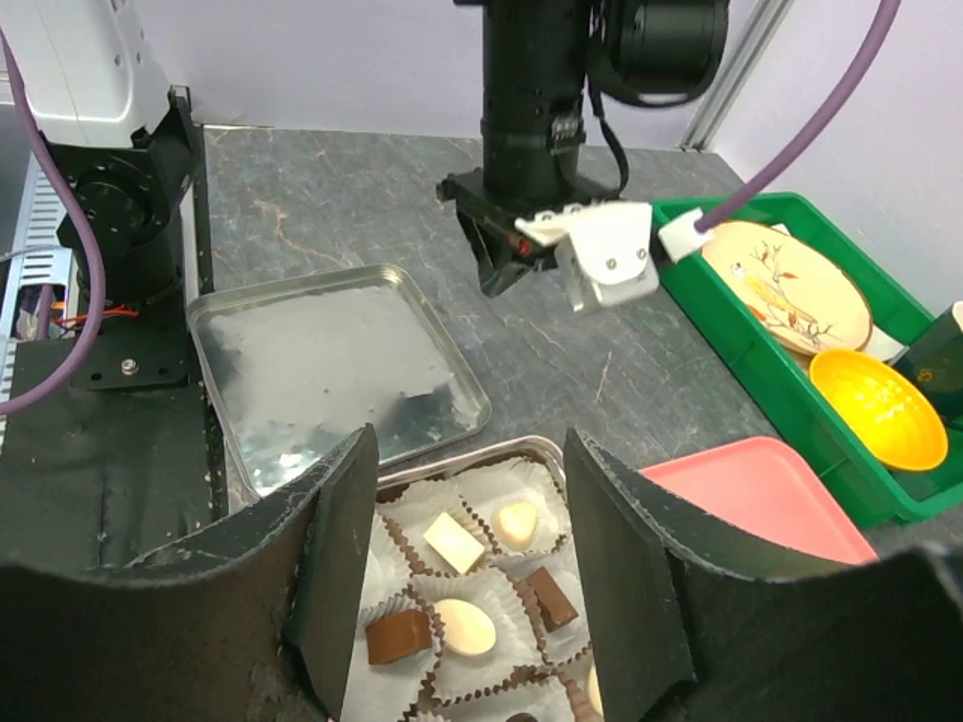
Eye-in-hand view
<question>From the wrist camera view, how far is the metal tin at (319, 357) from the fingertips?</question>
<answer>33.2 cm away.</answer>
<question>The chocolate at (399, 635) sideways from the fingers: how far?</question>
<answer>From here, 4.0 cm to the left.</answer>
<question>How much reach is still needed along the approach axis to get level with the crinkled white paper cup at (500, 485)?</question>
<answer>11.5 cm.</answer>
<question>How far do the arm's fingertips sit from the smooth pink tray at (757, 485)?</question>
<answer>I'd put it at 40.9 cm.</answer>
